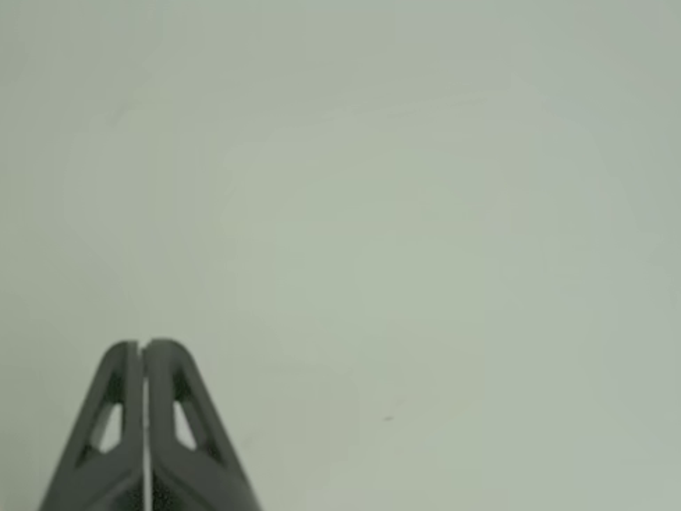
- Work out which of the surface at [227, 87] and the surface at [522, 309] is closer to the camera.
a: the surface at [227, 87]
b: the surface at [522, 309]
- a
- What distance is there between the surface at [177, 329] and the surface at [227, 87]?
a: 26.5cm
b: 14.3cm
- a
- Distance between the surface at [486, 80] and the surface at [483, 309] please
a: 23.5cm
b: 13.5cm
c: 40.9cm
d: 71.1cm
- a
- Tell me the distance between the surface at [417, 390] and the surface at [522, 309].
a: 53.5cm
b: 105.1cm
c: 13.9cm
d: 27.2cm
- c
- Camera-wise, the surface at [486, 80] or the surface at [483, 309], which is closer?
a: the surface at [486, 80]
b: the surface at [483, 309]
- a
